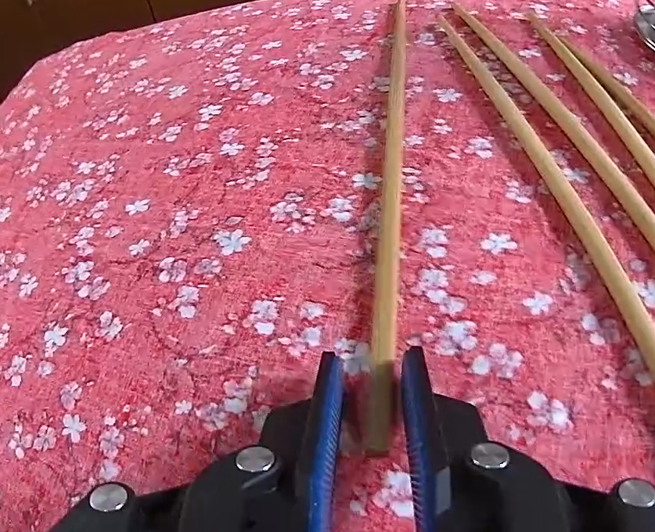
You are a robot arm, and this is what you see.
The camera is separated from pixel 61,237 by 18.9 centimeters.
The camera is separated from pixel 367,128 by 19.5 centimeters.
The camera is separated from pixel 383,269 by 14.8 centimeters.
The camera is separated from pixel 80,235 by 18.7 centimeters.
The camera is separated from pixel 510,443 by 11.1 centimeters.
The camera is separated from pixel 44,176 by 22.1 centimeters.
